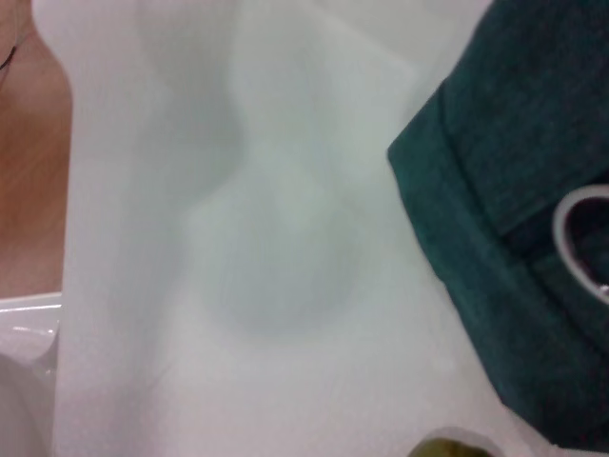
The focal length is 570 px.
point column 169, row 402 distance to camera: 230 millimeters
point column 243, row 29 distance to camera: 289 millimeters
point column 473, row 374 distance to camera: 232 millimeters
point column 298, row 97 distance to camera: 275 millimeters
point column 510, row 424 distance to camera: 225 millimeters
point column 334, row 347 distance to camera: 236 millimeters
